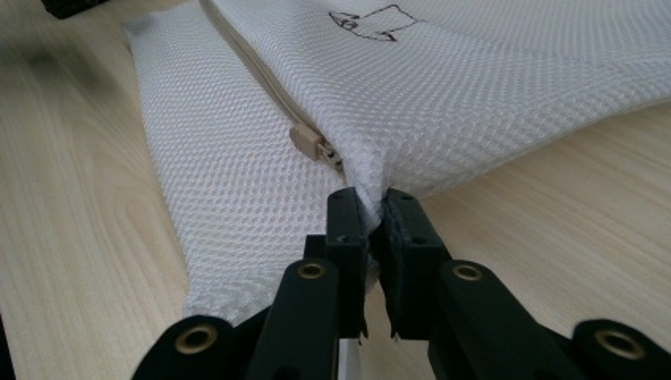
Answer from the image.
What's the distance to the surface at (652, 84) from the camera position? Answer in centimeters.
16.6
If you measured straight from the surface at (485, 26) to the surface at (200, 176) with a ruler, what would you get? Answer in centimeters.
19.6
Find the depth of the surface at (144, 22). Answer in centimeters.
28.4
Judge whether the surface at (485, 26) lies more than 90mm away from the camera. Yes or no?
yes
